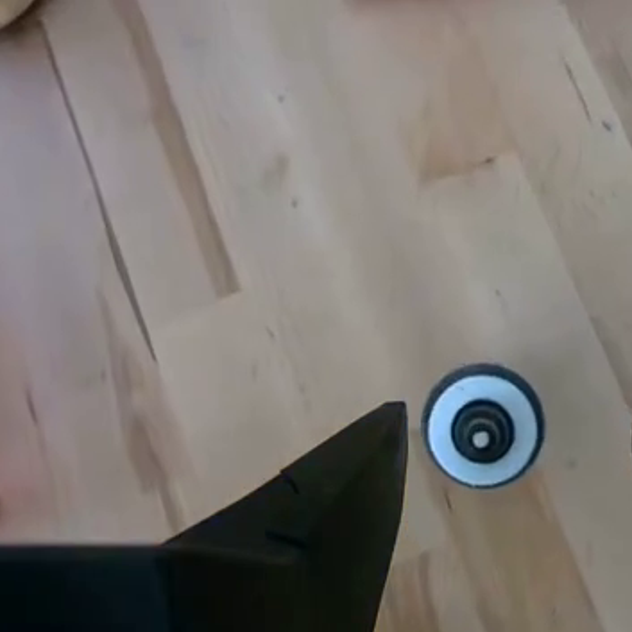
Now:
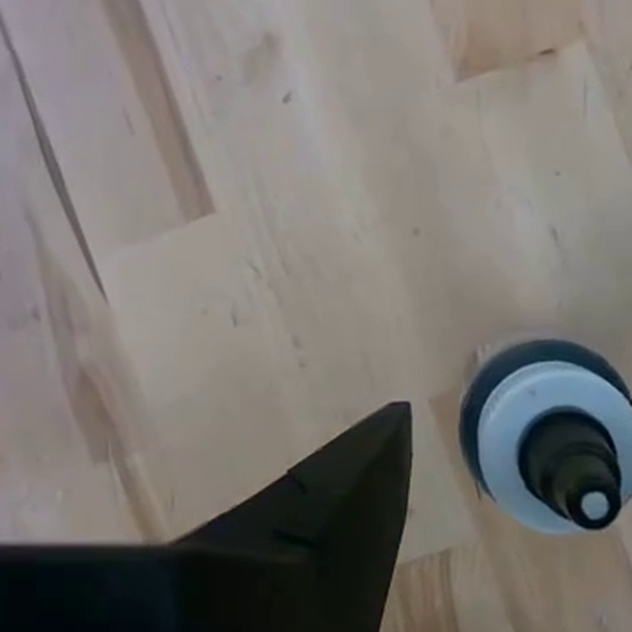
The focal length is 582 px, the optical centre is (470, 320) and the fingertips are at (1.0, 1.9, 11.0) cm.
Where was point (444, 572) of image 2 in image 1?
[423, 573]
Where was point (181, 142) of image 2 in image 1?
[216, 239]
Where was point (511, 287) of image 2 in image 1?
[464, 337]
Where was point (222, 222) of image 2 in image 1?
[246, 298]
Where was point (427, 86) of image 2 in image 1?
[399, 191]
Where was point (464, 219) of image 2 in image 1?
[428, 287]
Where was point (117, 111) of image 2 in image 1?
[169, 220]
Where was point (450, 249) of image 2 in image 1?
[418, 311]
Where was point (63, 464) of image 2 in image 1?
[118, 494]
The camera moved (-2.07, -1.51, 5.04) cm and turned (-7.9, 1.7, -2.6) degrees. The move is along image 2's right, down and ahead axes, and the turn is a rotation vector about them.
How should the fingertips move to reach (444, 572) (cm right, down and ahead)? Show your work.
In image 1: (423, 573)
Lens distortion: small
Corrected for the turn = (423, 573) rotated by (7.9, -1.7, 2.6) degrees = (399, 480)
Shift in y = 480 − 572 = -92 px
Pixels from centre = 480 − 320 = 160 px
Depth = (focal length × move down − pixels from centre × move ahead) / shift = (582 × (-1.51) − 160 × 5.04) / (-92) = (-878.82 − 806.4) / (-92) = -1685.22 / (-92) = 18.3 cm
Right of the camera = (x − centre x) × depth / focal length = (444 − 470) × 18.3 / 582 = -0.8 cm
Down from the camera = (y − centre y) × depth / focal length = (572 − 320) × 18.3 / 582 = 7.9 cm
From the fingertips = (right, down, depth) − fingertips = (-0.8, 7.9, 18.3) − (1.0, 1.9, 11.0) = (-1.8, 6.0, 7.3) cm
Would the fingertips close on that exact spot? no
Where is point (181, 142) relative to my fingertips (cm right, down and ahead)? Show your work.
In image 1: (216, 239)
Lens distortion: small, but there's too little parallax to triangulate reliably
Estimated depth ≈ 18.3 cm
Right of the camera ≈ -9.2 cm
Down from the camera ≈ -5.7 cm
From the fingertips = (right, down, depth) − fingertips = (-9.2, -5.7, 18.3) − (1.0, 1.9, 11.0) = (-10.2, -7.6, 7.3) cm
Would the fingertips close on that exact spot? no
